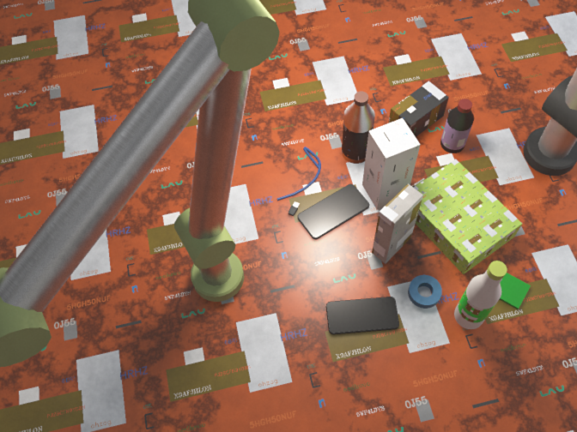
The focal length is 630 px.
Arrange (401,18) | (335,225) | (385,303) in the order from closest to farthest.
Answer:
(385,303) → (335,225) → (401,18)

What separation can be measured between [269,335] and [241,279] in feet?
0.426

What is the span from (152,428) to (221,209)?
1.495 feet

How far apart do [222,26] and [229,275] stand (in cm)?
65.4

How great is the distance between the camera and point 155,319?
1.295 m

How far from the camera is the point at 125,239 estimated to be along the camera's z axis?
1.388m

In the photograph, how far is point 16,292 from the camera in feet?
2.433

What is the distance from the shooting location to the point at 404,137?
49.01 inches

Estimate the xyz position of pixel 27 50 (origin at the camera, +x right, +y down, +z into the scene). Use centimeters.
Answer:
(-69.1, -44.1, 167.7)

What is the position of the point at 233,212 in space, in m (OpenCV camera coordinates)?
(-0.124, -0.009, 1.412)

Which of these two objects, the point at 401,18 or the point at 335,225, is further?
the point at 401,18

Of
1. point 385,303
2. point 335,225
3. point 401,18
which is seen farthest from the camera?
point 401,18

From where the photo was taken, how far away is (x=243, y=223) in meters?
1.397

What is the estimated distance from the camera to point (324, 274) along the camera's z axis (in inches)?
52.34

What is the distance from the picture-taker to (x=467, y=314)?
120.5 centimetres

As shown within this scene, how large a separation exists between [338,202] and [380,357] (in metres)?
0.361

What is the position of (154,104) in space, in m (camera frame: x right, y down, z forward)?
(-0.160, -0.133, 0.749)

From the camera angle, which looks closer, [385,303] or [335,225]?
[385,303]

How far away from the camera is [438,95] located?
1463 mm

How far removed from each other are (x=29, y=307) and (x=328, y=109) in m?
0.969

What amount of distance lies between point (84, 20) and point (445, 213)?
1111 mm

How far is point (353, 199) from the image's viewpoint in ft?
4.620
